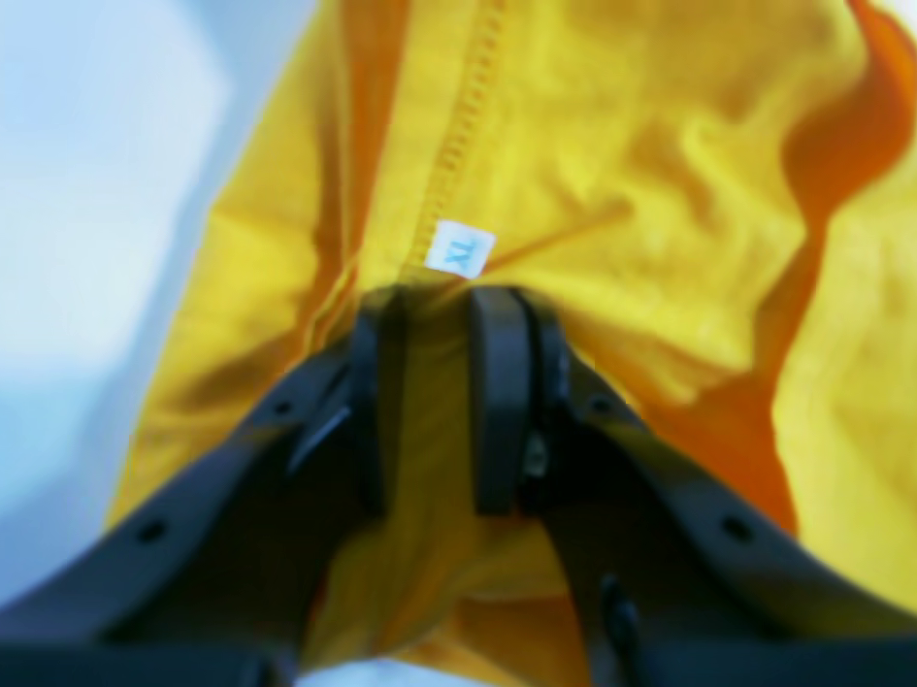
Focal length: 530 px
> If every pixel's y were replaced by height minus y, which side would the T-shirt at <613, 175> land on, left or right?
right
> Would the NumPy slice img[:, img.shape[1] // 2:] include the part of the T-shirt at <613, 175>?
yes
